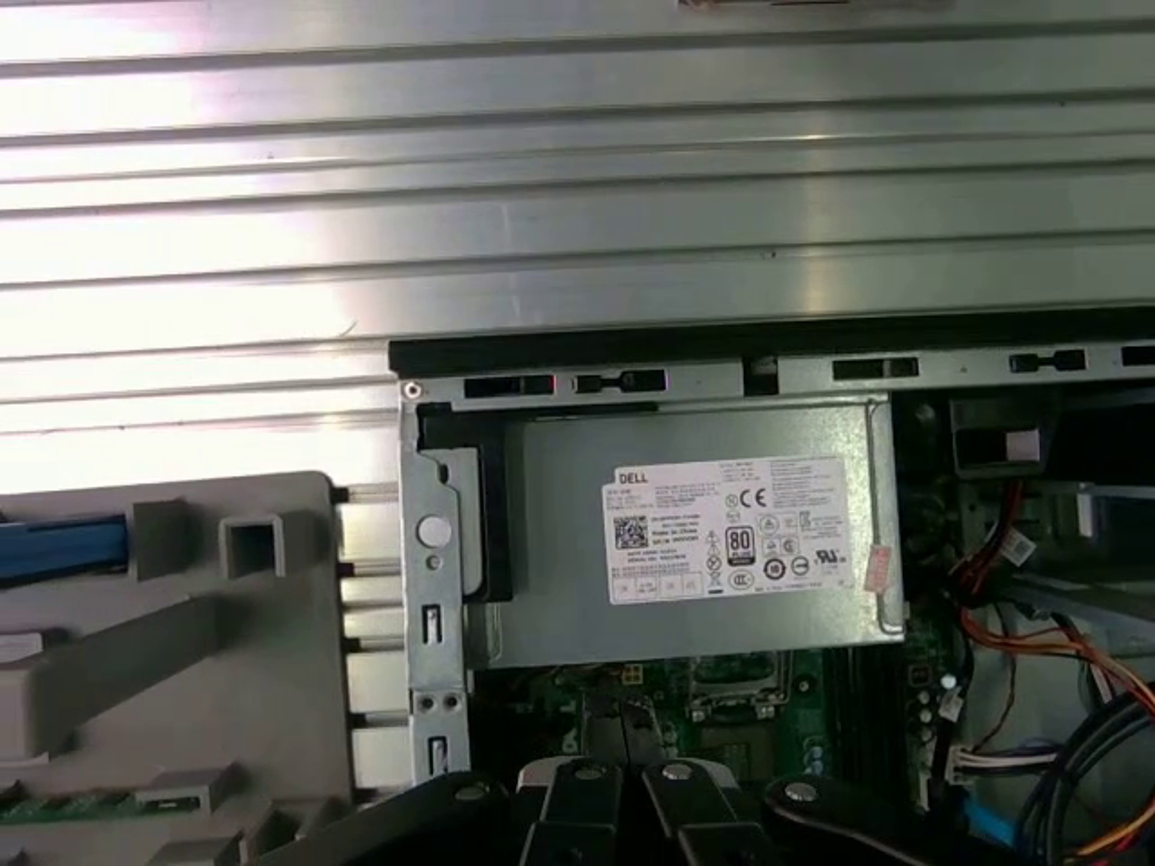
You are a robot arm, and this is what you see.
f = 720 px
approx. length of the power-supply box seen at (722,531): 4.8 in
